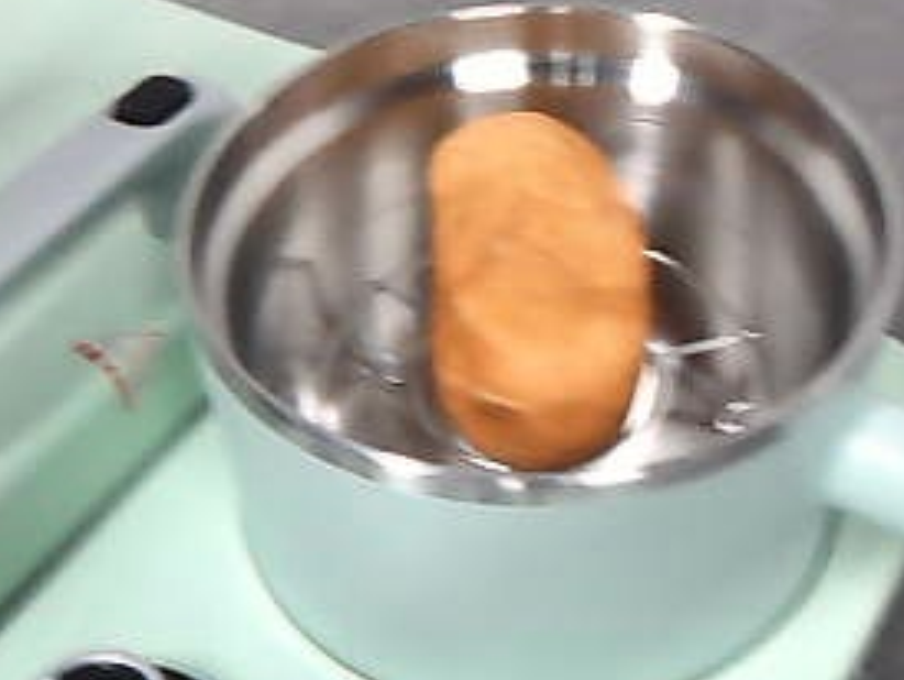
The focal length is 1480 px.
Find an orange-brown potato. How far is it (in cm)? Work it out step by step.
Location: (536, 285)
Endpoints: (429, 294), (650, 289)
Size in the image = sqrt((650 - 429)**2 + (294 - 289)**2) = 221 px
Real size ~ 4.8 cm
Distance from the camera = focal length * real size / size in the image = 1480 * 4.8 / 221 = 32.1 cm
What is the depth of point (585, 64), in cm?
36.8
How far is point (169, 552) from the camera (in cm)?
37.3
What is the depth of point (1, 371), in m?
0.352
